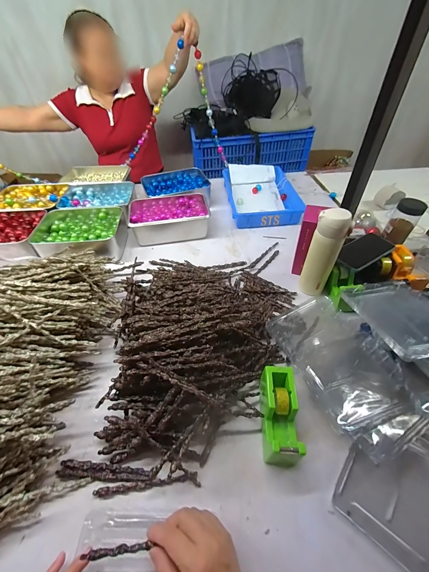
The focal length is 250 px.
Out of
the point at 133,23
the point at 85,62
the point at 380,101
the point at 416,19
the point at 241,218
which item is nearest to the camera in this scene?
the point at 416,19

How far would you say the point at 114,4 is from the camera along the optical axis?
1.239 meters

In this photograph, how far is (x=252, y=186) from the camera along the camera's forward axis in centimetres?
100.0

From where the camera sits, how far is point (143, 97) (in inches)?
41.41

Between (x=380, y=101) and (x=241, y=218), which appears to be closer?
(x=380, y=101)

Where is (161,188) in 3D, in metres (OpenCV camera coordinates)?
(-0.201, -0.372, 0.943)

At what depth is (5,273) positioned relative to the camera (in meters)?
0.500

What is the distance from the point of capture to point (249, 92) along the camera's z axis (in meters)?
1.267

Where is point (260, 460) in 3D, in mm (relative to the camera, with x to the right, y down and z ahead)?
(75, 285, 407)

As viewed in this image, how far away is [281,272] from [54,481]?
2.087ft

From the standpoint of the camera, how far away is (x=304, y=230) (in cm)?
58.5

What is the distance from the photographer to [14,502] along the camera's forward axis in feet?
1.137

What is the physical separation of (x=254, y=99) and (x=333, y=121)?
66.8cm

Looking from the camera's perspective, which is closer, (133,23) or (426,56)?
(133,23)

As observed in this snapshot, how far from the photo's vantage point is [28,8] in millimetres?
1233

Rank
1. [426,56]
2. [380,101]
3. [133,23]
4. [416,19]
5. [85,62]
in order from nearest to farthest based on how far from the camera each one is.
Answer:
[416,19] → [380,101] → [85,62] → [133,23] → [426,56]

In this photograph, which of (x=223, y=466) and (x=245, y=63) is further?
(x=245, y=63)

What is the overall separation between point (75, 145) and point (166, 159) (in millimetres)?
588

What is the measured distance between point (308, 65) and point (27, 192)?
1.675 metres

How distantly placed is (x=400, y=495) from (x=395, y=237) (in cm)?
59.1

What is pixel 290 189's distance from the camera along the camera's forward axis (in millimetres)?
928

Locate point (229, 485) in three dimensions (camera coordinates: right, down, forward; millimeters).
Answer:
(24, 308, 384)

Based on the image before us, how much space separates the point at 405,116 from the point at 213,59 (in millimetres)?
1594
